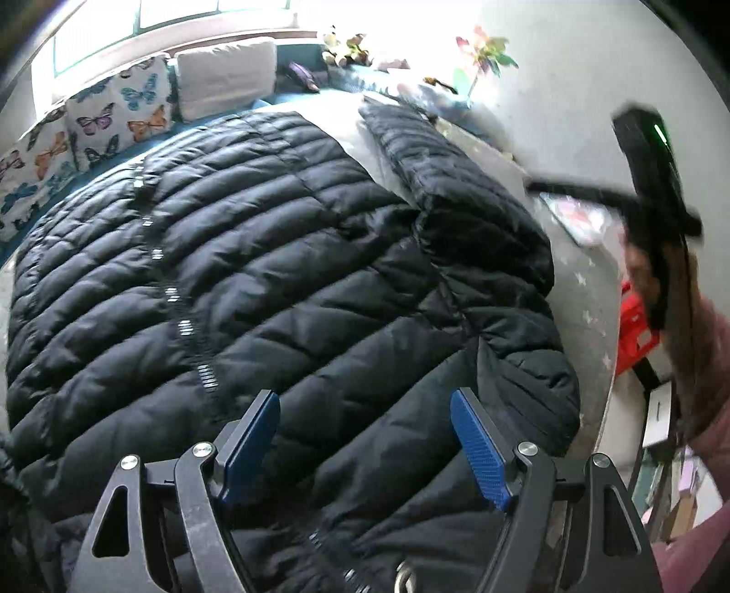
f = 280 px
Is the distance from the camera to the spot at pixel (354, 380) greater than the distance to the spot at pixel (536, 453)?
yes

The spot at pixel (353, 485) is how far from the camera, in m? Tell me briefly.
About 0.128 m.

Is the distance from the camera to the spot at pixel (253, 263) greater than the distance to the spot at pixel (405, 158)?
no

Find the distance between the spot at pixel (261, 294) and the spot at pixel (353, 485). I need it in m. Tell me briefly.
Roughly 0.130 m.

